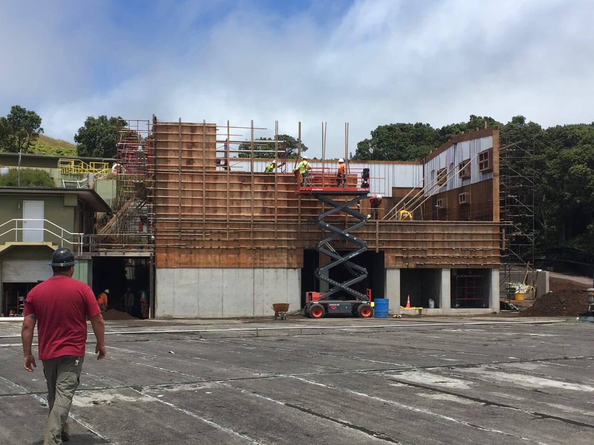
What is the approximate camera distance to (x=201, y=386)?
11385mm

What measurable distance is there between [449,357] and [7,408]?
9.74 m

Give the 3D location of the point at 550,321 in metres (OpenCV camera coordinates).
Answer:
(11.13, 4.39, 31.38)

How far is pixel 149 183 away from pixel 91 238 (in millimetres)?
4130

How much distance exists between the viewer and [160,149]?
1443 inches

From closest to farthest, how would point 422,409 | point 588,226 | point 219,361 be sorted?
point 422,409 < point 219,361 < point 588,226

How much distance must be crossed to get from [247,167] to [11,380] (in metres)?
28.9

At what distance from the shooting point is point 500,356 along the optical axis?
634 inches

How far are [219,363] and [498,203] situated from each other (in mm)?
29867

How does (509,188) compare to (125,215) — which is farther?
(509,188)

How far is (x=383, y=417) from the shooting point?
9106 millimetres

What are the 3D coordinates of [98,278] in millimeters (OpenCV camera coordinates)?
(-12200, 3474, 43224)

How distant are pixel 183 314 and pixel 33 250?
8071 millimetres

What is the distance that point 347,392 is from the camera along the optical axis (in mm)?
10964

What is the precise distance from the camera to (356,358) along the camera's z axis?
15432mm

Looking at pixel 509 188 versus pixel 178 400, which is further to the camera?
pixel 509 188

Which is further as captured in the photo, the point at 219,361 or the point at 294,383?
the point at 219,361

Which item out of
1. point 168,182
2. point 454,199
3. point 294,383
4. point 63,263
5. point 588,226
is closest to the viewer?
point 63,263

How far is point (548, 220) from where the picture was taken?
68.1 meters

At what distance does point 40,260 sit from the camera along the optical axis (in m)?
34.9

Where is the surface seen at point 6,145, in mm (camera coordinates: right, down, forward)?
(-30246, -7968, 73287)

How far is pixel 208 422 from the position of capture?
8.65 m

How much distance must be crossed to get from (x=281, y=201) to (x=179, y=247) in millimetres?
5958
